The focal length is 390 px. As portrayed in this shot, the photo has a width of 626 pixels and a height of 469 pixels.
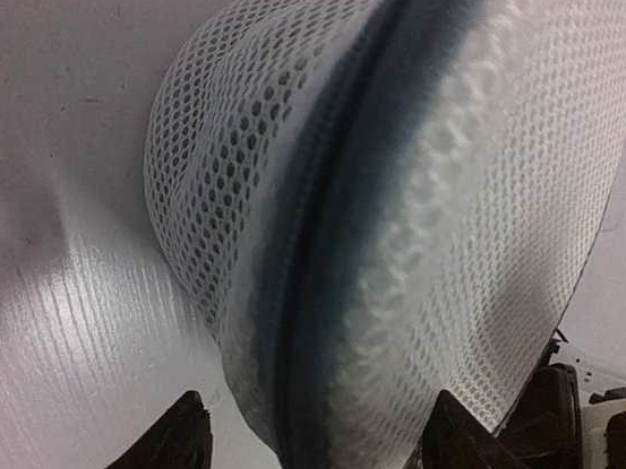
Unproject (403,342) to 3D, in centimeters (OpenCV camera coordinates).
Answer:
(1.6, 1.9, 6.5)

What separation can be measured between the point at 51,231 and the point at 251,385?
0.321ft

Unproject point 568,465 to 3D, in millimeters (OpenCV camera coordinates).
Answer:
(113, 105, 125)

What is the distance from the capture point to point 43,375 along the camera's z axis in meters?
0.121

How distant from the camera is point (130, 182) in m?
0.137

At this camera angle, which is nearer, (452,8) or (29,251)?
(452,8)

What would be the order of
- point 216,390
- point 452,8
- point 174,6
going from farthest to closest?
1. point 216,390
2. point 174,6
3. point 452,8

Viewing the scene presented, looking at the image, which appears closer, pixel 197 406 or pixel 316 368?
pixel 316 368

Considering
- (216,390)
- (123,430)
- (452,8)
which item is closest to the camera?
(452,8)

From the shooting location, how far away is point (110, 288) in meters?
0.140

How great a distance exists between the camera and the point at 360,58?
0.055 meters

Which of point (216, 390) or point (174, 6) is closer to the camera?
point (174, 6)

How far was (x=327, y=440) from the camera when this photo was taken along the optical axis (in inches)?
2.63

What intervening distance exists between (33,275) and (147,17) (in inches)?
4.12

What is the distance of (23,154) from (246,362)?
0.338 ft

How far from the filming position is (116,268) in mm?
140

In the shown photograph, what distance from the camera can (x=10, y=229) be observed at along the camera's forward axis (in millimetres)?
104

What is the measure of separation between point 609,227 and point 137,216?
73.0cm

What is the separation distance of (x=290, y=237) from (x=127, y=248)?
4.22 inches

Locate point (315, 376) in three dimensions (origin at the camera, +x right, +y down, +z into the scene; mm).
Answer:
(0, 24, 63)

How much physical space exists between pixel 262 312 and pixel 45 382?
12.2cm

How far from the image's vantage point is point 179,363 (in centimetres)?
17.4

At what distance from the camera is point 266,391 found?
68mm
